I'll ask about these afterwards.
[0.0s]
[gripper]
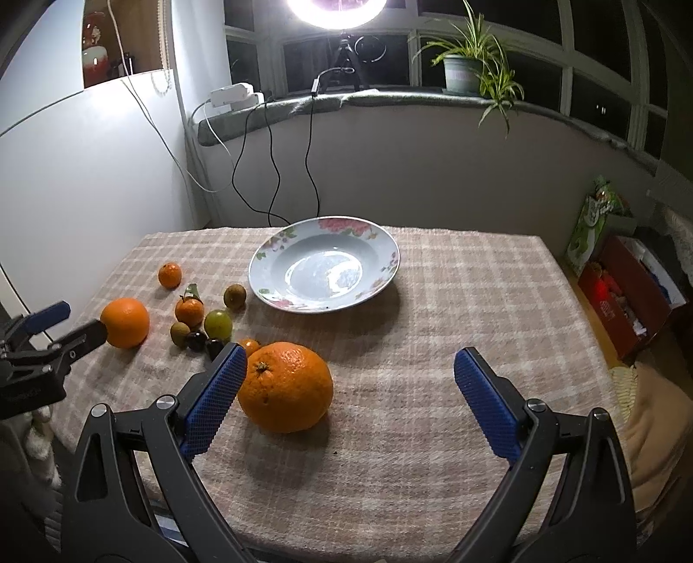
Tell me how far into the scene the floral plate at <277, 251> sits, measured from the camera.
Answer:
Around 34.8 cm
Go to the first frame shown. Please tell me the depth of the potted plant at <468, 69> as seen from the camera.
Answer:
Around 45.8 cm
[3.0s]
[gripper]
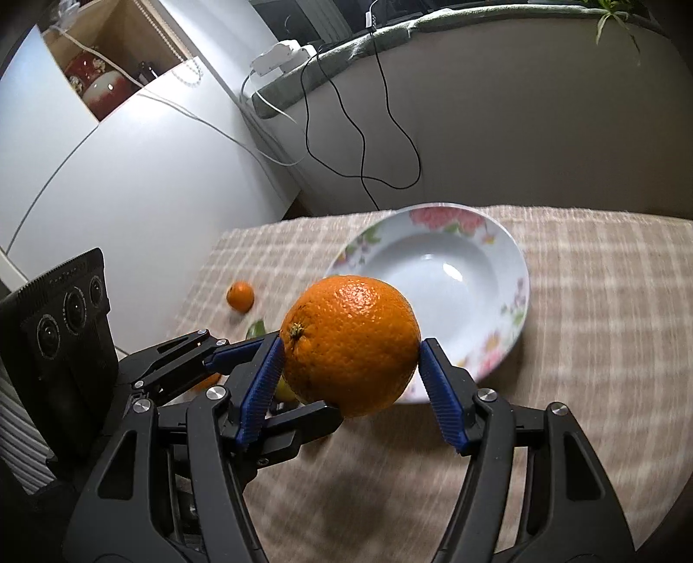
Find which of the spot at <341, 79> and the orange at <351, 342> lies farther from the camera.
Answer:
The spot at <341, 79>
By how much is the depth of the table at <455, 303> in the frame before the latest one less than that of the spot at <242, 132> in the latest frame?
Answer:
29.8 cm
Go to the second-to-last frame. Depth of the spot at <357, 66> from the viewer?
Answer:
Around 56.3 cm
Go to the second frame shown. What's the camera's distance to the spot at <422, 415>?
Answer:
Around 17.3 cm
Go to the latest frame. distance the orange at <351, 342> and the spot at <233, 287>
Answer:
Around 28.0 cm
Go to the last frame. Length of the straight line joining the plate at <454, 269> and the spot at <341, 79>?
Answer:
Around 43.8 cm
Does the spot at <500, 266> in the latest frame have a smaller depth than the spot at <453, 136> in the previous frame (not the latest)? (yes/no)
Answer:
Yes
